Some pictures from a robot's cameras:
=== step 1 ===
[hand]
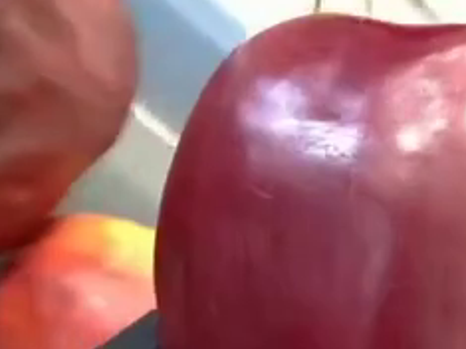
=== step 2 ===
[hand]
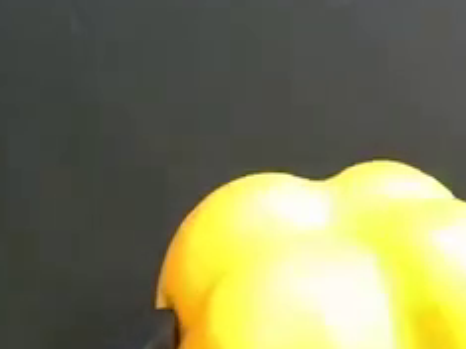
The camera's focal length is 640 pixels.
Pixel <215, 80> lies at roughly 14.7 cm from the camera.
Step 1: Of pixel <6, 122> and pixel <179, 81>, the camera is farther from pixel <179, 81>.
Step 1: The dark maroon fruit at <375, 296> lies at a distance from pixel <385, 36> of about 3.3 cm.
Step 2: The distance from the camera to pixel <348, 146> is 14.3 cm.
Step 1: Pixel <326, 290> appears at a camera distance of 7.0 cm.
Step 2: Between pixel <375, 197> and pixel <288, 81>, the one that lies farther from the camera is pixel <288, 81>.
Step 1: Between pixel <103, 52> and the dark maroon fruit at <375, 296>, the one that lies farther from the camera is pixel <103, 52>.
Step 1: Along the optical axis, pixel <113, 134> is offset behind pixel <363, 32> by 9.1 cm.
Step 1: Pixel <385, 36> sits 8.2 cm from the camera.
